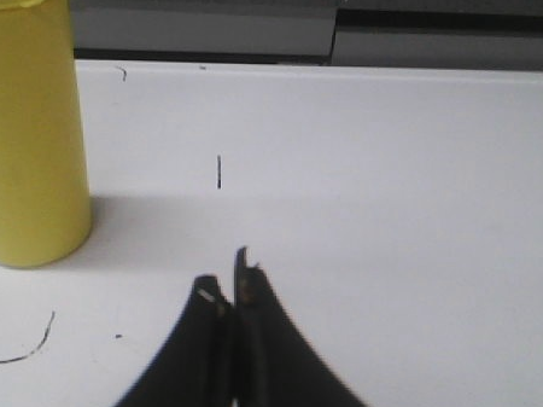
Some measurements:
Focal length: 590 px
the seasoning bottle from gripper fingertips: 18.5 centimetres
